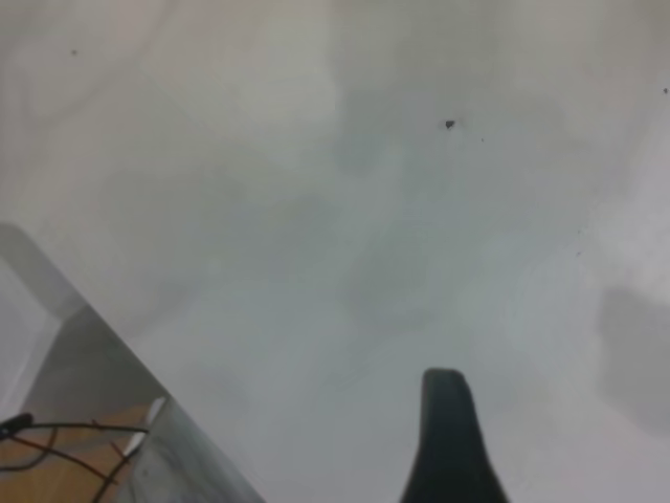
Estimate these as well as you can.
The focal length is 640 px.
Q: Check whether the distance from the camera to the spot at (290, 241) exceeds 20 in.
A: No.
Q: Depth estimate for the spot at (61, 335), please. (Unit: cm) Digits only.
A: 108
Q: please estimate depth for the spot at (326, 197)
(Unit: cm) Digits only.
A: 36
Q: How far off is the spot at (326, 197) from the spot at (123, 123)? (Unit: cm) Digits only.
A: 17
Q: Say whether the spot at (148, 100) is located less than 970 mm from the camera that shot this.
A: Yes.
